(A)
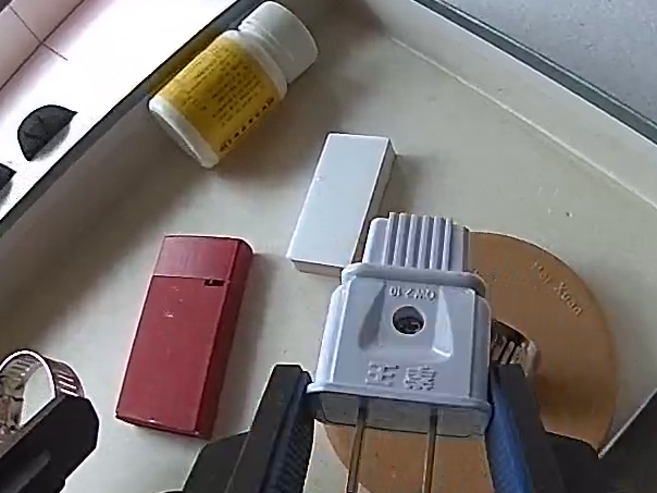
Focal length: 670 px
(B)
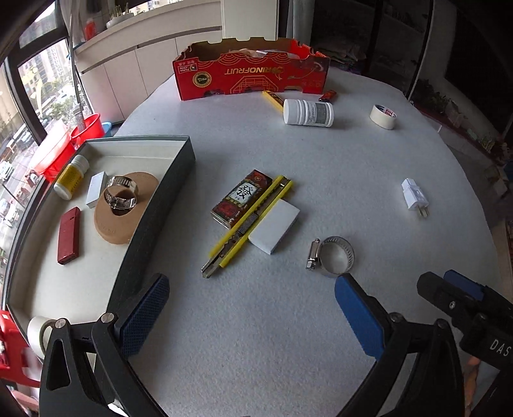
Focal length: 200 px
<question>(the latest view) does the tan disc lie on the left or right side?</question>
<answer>left</answer>
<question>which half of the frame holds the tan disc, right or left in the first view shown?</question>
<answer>right</answer>
